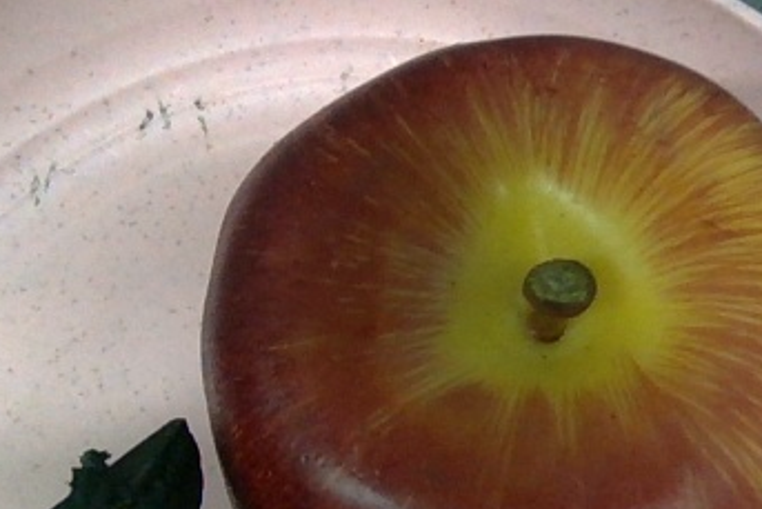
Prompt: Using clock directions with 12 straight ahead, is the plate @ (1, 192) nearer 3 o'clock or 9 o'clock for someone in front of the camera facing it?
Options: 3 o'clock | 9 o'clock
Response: 3 o'clock

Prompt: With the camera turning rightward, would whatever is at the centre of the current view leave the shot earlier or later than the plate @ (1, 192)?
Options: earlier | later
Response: later

